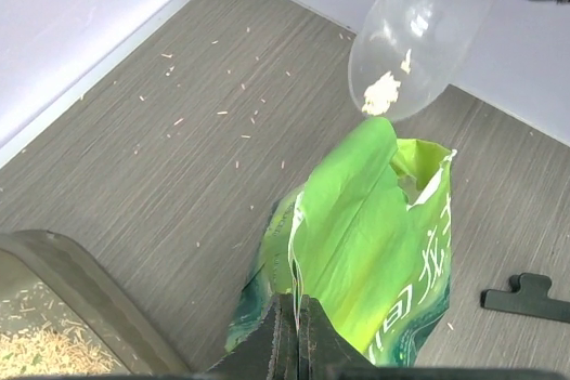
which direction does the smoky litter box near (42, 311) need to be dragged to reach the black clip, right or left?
right

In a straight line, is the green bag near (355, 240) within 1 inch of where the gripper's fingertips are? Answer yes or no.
no

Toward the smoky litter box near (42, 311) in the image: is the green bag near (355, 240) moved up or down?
down

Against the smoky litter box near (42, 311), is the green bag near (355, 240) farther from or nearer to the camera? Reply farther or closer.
closer

